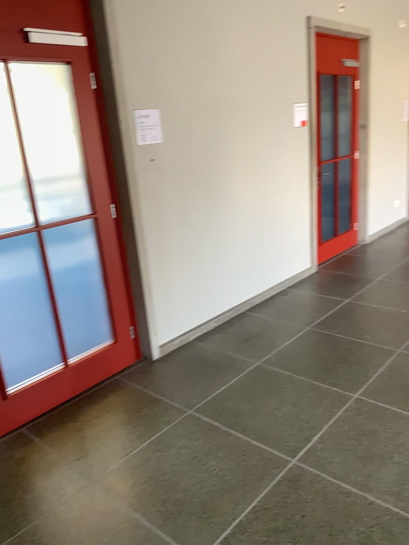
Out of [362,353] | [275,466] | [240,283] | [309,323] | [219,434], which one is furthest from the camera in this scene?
[240,283]

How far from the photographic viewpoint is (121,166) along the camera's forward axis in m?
2.89

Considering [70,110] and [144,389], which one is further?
[144,389]

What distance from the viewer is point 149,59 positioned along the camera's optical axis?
9.66 ft

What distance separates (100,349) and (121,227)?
32.5 inches

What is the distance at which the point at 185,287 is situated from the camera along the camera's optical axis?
346cm

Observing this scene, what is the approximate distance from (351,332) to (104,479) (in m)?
2.10

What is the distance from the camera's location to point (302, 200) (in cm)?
457

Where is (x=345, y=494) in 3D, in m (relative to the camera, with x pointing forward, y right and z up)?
(1.95, 0.61, -0.98)

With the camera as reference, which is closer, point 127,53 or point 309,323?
point 127,53

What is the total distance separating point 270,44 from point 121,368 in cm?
292

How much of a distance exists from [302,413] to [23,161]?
2.04 metres

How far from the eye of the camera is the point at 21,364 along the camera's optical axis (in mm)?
2637

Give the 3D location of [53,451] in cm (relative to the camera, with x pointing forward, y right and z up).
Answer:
(238, -79, -97)

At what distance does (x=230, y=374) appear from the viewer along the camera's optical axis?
2982mm

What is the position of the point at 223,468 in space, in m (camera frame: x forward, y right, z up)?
(2.15, 0.10, -0.96)

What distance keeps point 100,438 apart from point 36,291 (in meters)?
0.92

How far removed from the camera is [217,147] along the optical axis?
139 inches

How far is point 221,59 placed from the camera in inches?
135

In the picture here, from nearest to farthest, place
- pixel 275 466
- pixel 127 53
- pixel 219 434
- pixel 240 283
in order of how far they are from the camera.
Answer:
1. pixel 275 466
2. pixel 219 434
3. pixel 127 53
4. pixel 240 283

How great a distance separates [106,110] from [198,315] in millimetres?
1664

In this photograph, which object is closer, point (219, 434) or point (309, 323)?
point (219, 434)

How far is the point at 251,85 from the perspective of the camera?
372 cm
